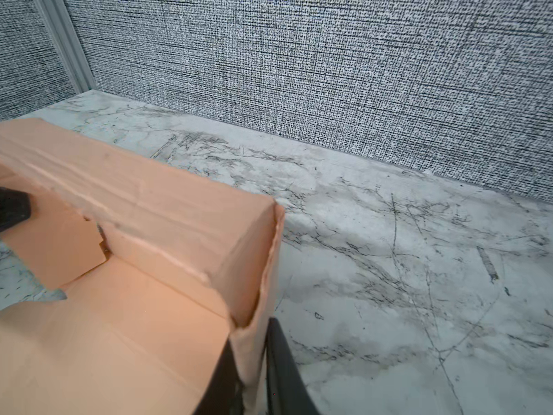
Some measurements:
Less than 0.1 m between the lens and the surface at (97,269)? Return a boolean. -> False
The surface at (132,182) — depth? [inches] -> Around 3.8 in
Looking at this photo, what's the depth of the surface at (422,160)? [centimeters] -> Around 42.2 cm
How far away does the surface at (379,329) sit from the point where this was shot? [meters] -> Around 0.220 m
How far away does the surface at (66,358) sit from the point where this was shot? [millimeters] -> Around 168 mm
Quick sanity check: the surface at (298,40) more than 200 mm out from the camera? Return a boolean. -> True
